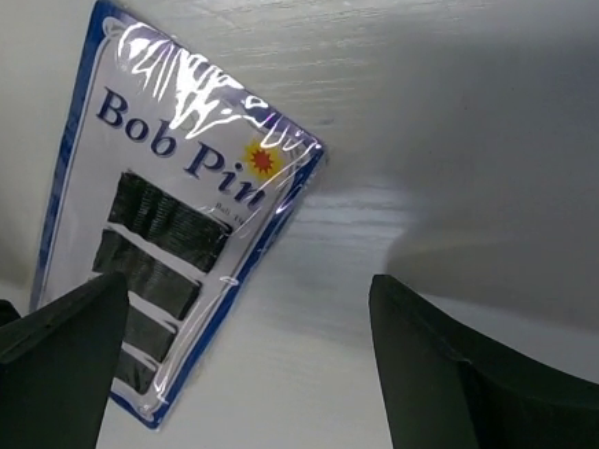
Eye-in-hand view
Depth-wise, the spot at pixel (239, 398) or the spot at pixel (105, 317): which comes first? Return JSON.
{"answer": "spot at pixel (105, 317)"}
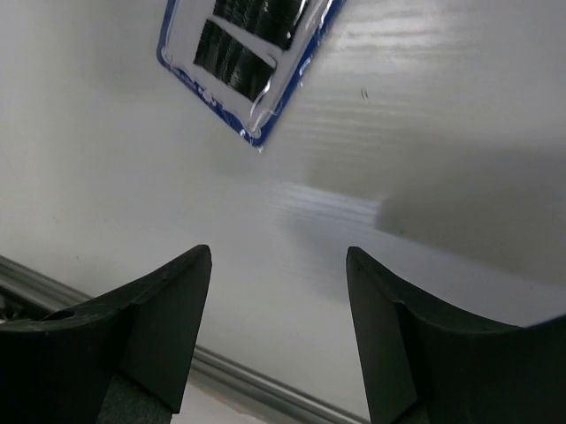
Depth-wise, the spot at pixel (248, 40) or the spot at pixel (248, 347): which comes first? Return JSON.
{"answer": "spot at pixel (248, 40)"}
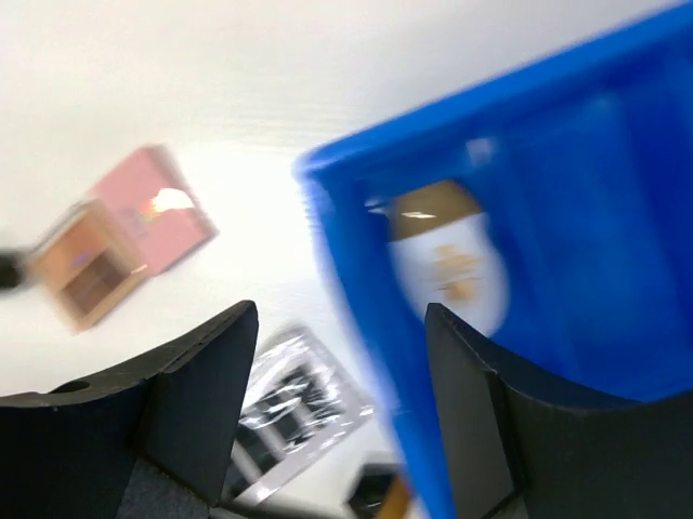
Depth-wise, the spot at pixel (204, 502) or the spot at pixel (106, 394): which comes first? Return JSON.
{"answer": "spot at pixel (106, 394)"}
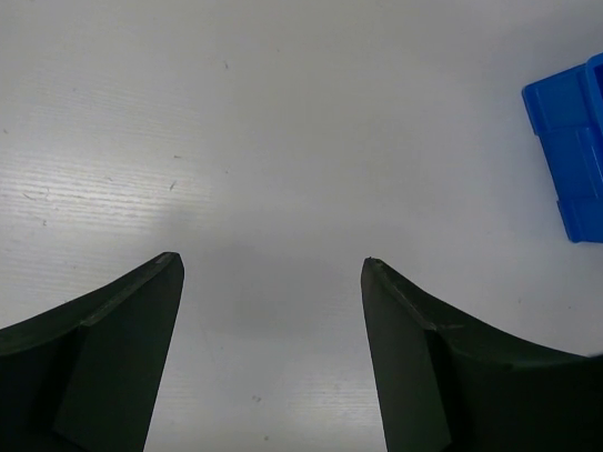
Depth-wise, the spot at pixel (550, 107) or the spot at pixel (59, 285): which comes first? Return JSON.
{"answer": "spot at pixel (59, 285)"}
